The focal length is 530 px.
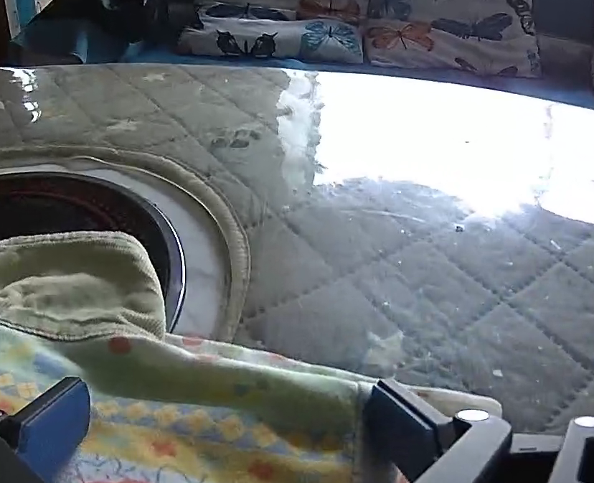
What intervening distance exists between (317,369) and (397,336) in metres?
0.052

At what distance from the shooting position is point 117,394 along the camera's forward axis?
168 mm

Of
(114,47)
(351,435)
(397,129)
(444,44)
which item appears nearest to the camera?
(351,435)

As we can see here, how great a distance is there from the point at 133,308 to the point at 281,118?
0.218 m

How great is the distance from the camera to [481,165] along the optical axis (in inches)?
13.18

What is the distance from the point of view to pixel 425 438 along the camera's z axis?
4.18 inches

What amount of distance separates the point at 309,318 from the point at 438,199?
0.410 feet

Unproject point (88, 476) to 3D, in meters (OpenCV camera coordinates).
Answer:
(-0.058, 0.067, 0.132)

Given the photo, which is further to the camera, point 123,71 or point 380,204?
point 123,71

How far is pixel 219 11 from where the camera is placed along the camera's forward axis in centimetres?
167.4

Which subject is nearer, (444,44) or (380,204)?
(380,204)

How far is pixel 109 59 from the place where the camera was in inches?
56.67

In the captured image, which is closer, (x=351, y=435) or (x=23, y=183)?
(x=351, y=435)

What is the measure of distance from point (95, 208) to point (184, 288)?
3.71 inches

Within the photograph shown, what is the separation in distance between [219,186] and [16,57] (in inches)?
53.03

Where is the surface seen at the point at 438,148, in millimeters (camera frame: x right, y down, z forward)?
(97, -63, 352)

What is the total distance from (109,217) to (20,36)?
1343 millimetres

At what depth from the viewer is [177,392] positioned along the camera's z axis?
6.46 inches

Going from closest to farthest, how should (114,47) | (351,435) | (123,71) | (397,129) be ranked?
(351,435) < (397,129) < (123,71) < (114,47)

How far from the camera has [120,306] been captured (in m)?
0.207

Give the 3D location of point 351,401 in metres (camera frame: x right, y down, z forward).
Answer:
(0.017, 0.047, 0.154)

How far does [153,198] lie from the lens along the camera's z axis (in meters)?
0.292

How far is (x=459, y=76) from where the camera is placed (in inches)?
61.11
